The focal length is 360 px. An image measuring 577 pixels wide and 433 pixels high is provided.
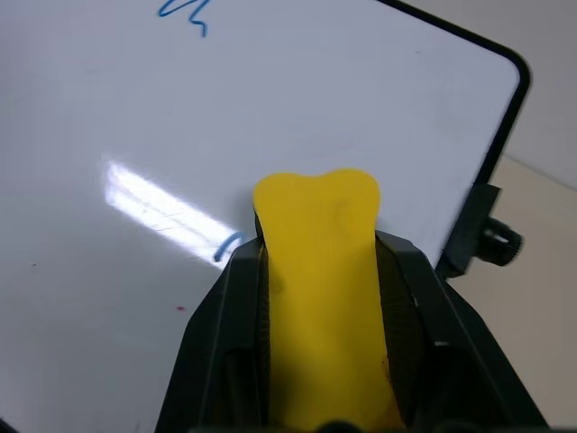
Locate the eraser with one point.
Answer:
(319, 271)

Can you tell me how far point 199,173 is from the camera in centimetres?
11.6

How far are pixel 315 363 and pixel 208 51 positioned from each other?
4.51 inches

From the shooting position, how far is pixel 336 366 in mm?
82

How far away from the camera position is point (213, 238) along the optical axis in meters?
0.109

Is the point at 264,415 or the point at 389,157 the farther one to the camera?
the point at 389,157

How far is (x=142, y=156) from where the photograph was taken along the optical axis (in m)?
0.117

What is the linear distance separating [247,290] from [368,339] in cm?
3.4

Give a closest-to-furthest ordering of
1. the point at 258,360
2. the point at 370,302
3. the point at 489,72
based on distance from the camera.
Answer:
the point at 258,360, the point at 370,302, the point at 489,72

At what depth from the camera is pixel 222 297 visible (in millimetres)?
71

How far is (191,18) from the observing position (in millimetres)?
138

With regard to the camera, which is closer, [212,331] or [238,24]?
[212,331]

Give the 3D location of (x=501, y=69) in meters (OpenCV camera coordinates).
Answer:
(0.079, -0.053, 0.128)

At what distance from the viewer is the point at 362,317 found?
88 mm

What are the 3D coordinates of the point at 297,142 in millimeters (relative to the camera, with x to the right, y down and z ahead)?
(5, -25, 122)

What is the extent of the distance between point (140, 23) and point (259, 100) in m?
0.058

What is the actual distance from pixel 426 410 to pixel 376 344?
0.020 m

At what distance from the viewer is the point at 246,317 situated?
6.6cm
